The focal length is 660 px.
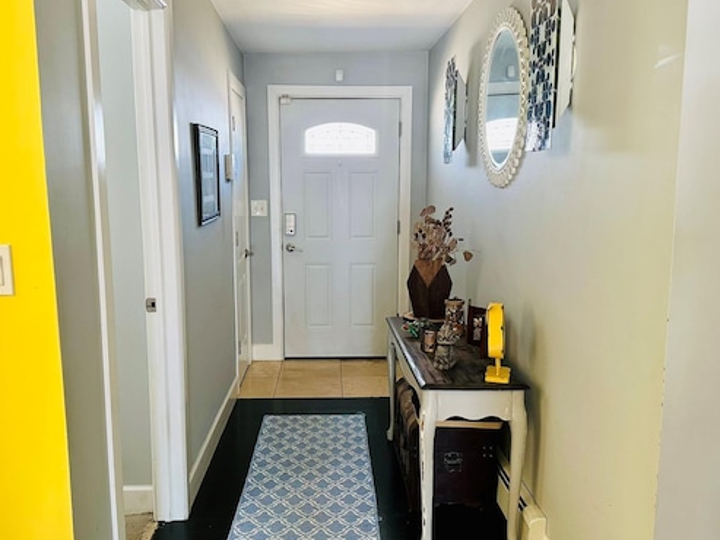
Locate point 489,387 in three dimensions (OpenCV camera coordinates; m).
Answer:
(0.44, 0.40, 2.24)

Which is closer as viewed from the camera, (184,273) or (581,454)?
(581,454)

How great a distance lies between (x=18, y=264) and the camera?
138 cm

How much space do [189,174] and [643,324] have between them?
189cm

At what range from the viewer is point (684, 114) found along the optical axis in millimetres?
1437

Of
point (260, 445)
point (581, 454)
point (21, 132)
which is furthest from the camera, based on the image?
point (260, 445)

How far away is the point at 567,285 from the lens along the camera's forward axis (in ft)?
6.82

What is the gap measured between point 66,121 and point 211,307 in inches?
72.6

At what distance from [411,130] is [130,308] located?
2.74 metres

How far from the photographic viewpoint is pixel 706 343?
1.51 metres

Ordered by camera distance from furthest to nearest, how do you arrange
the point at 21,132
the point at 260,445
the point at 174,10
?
the point at 260,445
the point at 174,10
the point at 21,132

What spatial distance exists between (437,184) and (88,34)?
2.98 m

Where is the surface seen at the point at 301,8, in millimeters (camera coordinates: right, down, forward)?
(-302, -1348, 3434)

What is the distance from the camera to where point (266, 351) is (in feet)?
16.2

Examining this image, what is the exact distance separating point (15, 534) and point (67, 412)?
1.01 feet

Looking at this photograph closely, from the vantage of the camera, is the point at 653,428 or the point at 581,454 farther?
the point at 581,454

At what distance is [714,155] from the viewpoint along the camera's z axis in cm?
145

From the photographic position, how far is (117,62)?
2433 millimetres

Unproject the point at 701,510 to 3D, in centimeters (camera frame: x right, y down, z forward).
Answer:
(81, 57, 158)

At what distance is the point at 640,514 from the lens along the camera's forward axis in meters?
1.61

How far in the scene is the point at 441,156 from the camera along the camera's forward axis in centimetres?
413

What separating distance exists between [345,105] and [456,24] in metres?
1.16

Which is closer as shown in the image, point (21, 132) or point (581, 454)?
point (21, 132)
